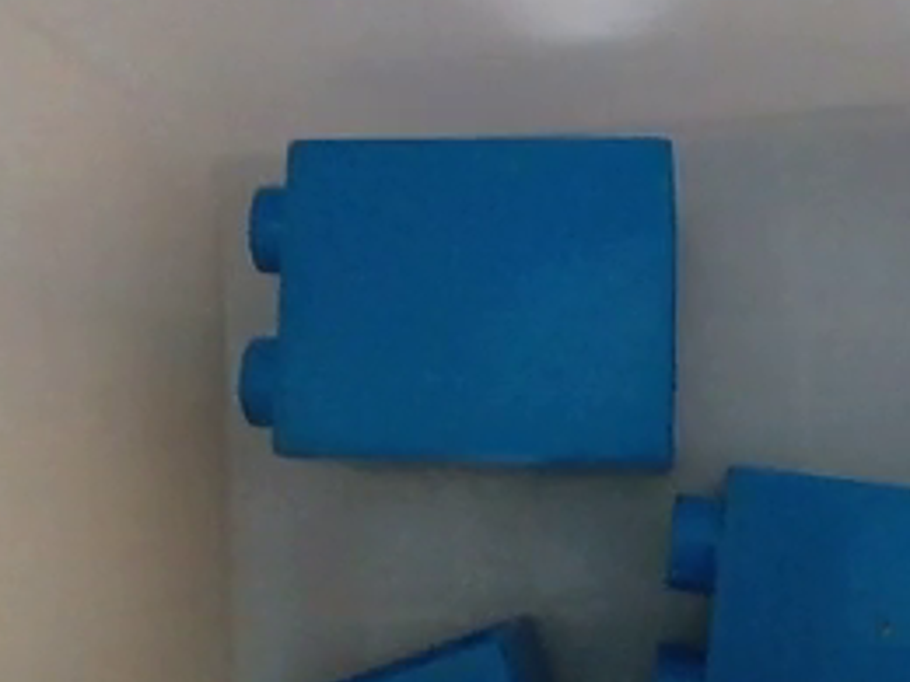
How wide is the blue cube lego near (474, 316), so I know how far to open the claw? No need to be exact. Somewhere near 38 mm.
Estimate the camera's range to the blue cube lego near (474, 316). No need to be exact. Close to 133 mm.
